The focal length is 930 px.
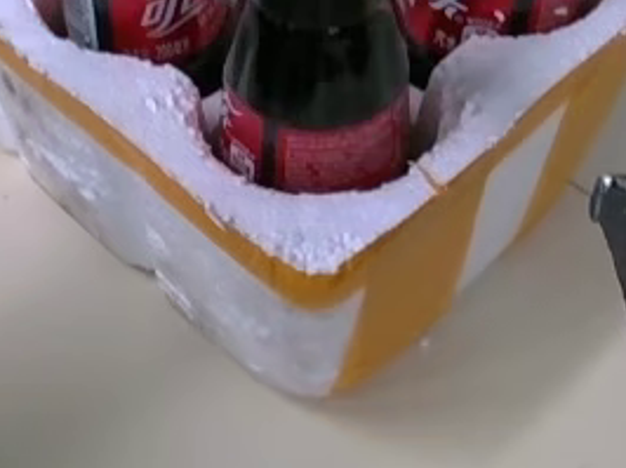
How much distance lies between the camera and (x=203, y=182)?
0.24m

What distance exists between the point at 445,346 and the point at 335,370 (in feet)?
0.19

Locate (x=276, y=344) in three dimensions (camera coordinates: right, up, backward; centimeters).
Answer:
(-1.1, -3.2, -27.4)

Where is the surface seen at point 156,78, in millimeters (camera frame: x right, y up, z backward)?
(-45, 45, -264)

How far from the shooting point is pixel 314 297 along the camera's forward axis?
23.5 centimetres

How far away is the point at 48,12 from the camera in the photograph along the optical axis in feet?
0.96

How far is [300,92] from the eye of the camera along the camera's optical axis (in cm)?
22.4

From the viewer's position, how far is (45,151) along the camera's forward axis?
319mm

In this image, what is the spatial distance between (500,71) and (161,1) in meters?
0.10

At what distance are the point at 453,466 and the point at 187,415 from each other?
0.09 m

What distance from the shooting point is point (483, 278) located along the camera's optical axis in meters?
0.35

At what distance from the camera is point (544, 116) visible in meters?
0.27

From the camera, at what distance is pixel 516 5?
0.27 meters

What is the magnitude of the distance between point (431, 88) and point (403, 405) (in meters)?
0.11

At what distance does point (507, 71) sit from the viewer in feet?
0.87

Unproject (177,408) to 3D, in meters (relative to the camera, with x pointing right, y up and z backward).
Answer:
(-0.046, -0.058, -0.314)

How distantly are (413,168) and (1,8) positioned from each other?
0.449ft
